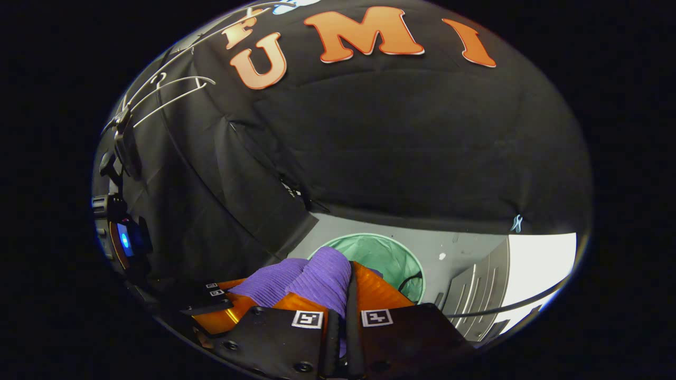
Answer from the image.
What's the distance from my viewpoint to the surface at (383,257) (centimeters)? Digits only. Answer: 48.9
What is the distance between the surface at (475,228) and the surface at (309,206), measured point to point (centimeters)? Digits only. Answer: 115.3
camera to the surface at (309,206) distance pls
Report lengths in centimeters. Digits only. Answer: 131.1
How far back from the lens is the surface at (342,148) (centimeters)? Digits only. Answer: 75.3
